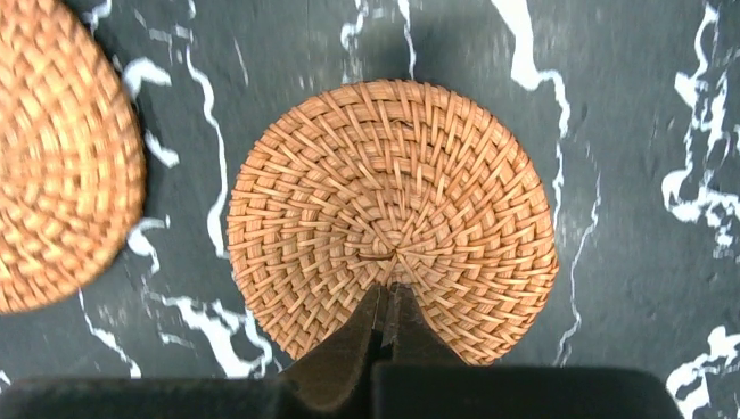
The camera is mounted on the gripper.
The camera sees the round woven coaster at x=392, y=187 at a depth of 141 mm.
In this image, the depth of point x=189, y=350 is roughly 169 mm.
The distance between the lens and point x=726, y=192 is 140 mm.
Measured in 3D, the distance from the round woven coaster at x=392, y=187 to point x=189, y=350 is 90 mm.
The z-distance from the camera to point x=442, y=79 is 140 mm.
A string stretched from point x=478, y=41 to point x=113, y=120 would measure 105 mm.
